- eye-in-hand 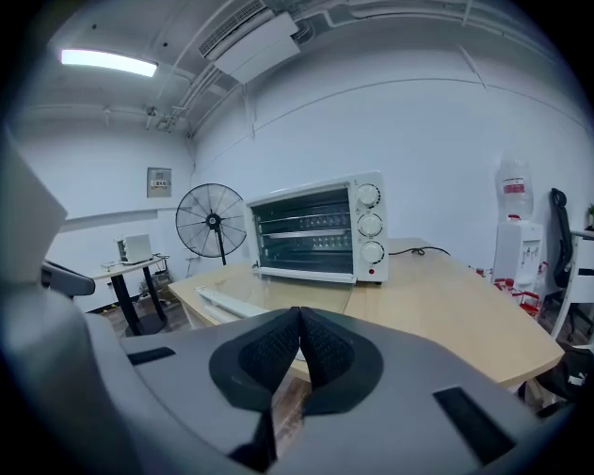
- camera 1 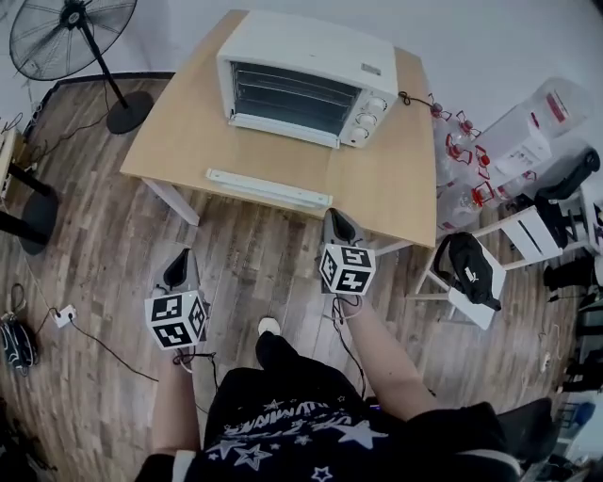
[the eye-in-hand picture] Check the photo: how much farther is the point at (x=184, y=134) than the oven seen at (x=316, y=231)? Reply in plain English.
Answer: Measured from the camera, the point at (x=184, y=134) sits behind the oven seen at (x=316, y=231) by 1710 mm.
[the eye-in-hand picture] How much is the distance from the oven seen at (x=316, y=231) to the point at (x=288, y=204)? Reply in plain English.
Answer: The actual distance between the oven seen at (x=316, y=231) and the point at (x=288, y=204) is close to 128 mm.
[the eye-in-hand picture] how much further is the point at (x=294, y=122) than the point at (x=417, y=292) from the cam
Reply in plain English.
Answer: How much farther the point at (x=294, y=122) is than the point at (x=417, y=292) from the camera: 1001 mm.
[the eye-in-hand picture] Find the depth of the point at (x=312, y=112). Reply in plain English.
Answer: From where the picture was taken, the point at (x=312, y=112) is about 1147 mm away.
